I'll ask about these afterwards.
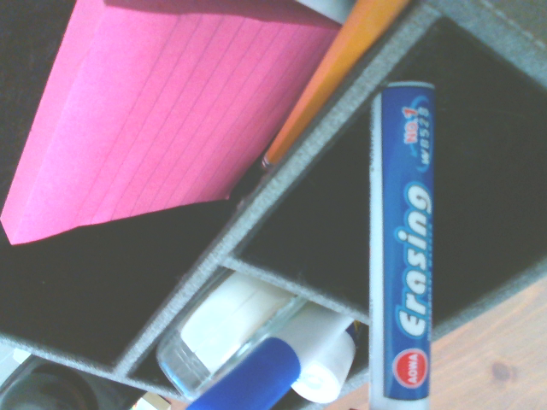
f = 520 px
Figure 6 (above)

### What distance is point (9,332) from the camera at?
184 mm

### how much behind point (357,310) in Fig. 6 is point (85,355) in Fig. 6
36 mm

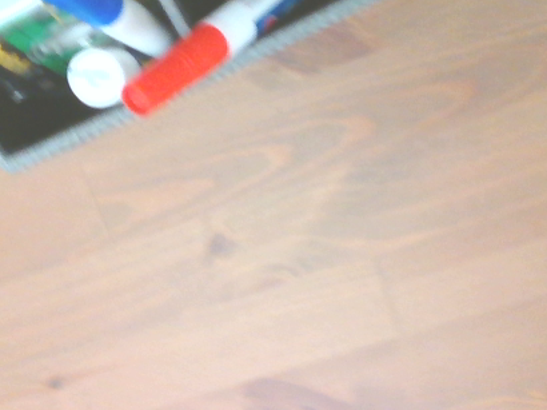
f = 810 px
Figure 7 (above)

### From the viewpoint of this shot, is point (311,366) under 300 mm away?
No

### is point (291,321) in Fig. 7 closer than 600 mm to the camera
Yes

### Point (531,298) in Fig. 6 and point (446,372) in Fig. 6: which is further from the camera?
Point (446,372) in Fig. 6

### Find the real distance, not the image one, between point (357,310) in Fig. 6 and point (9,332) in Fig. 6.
122 mm

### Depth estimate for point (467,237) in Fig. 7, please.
373 mm

